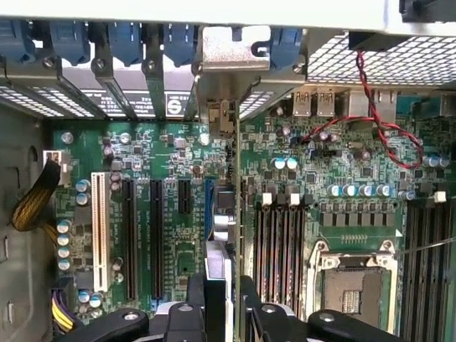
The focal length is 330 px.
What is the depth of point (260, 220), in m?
0.25
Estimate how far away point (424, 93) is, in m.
0.23
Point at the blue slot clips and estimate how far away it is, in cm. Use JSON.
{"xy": [127, 38], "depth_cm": 11.9}
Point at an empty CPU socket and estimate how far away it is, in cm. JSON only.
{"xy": [354, 290], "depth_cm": 26.5}
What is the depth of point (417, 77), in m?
0.20
